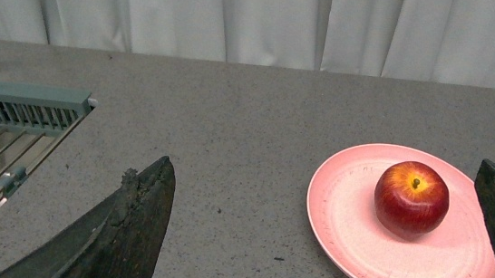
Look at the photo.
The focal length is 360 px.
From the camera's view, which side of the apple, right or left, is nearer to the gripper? left
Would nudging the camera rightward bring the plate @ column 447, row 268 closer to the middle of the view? yes
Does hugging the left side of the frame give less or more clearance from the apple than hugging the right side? more
